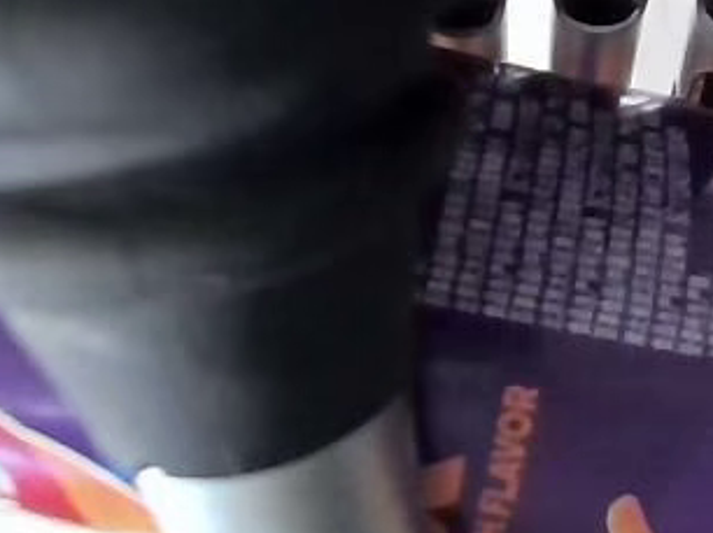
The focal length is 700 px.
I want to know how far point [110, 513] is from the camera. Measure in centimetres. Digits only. 10.1
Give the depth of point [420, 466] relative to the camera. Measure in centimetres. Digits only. 8.6
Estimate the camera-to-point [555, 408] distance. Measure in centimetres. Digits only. 8.4
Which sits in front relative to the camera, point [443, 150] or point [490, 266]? point [443, 150]
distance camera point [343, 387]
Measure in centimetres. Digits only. 6.7
